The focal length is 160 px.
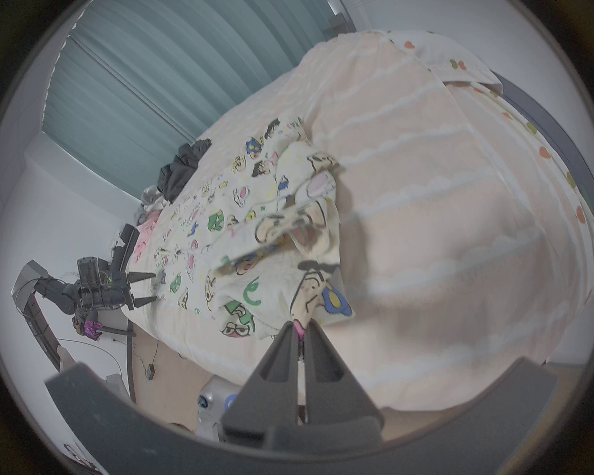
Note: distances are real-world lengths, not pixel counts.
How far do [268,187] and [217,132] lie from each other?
0.871 metres

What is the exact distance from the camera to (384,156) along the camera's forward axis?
162 millimetres

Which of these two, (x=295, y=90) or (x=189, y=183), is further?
(x=189, y=183)

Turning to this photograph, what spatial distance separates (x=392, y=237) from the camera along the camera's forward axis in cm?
13.0

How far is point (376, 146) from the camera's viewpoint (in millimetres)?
171

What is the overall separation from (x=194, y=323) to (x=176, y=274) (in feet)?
0.435

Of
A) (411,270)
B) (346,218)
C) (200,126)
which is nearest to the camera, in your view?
(411,270)

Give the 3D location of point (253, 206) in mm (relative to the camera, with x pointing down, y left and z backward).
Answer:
(-44, 60, -216)

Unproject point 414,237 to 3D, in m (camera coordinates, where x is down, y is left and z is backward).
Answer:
(0.000, -0.101, -0.118)

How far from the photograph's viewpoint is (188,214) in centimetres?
39.8

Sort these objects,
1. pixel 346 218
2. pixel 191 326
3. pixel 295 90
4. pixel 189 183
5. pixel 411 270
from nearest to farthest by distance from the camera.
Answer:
pixel 411 270 < pixel 346 218 < pixel 191 326 < pixel 295 90 < pixel 189 183

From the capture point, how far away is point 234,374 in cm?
16.0

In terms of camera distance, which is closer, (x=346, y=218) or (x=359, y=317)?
(x=359, y=317)

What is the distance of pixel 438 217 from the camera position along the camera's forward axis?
11.0cm

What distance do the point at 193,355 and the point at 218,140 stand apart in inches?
31.75

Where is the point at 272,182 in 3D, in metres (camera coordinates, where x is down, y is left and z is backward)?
(-0.089, 0.040, -0.250)

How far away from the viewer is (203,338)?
198mm

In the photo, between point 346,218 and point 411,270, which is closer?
point 411,270

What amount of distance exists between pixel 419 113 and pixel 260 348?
0.347m

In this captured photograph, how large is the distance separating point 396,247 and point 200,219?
0.383 metres

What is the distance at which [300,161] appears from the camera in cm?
17.8

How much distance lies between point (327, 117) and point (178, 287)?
1.401 feet

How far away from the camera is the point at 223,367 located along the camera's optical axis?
0.168 m
